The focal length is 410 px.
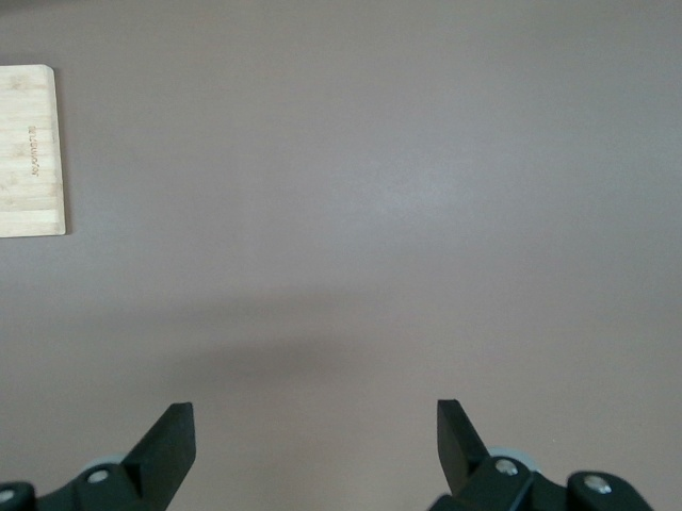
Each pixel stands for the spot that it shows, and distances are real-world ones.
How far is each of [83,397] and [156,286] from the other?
0.669 feet

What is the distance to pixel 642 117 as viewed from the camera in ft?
1.89

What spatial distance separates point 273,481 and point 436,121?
0.58 metres

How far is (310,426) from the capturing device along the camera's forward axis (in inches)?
24.01

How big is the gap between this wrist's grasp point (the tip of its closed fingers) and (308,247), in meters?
0.44

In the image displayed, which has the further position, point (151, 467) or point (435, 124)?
point (435, 124)

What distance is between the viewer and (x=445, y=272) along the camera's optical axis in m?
0.59

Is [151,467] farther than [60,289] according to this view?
No

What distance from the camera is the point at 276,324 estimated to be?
60.3 centimetres

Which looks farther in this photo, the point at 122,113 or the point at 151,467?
the point at 122,113

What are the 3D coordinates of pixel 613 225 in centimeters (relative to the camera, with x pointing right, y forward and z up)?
(38.6, 58.6, 4.6)

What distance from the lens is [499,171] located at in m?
0.58

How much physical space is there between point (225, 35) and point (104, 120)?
213mm

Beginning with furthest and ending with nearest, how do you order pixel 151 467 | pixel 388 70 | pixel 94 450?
pixel 94 450
pixel 388 70
pixel 151 467

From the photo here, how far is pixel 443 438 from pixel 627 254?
0.57 meters

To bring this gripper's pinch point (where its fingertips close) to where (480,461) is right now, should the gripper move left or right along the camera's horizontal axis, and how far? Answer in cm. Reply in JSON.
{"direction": "right", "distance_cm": 4.9}

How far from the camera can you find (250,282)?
60.0 centimetres

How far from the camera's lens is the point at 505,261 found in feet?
1.94

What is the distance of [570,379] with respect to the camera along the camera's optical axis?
23.58 inches

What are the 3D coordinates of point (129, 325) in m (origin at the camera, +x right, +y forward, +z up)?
(-0.317, 0.607, -0.101)

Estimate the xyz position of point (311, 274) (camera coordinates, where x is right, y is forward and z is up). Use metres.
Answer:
(-0.046, 0.598, -0.024)

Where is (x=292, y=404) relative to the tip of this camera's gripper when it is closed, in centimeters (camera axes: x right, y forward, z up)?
(-6.5, 44.5, -15.8)

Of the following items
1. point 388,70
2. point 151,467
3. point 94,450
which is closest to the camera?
point 151,467

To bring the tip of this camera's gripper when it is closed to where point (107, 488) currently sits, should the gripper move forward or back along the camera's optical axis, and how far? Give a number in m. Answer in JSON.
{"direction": "back", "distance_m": 0.064}

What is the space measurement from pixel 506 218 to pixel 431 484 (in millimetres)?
409

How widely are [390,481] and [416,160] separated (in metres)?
0.48

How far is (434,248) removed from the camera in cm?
59.3
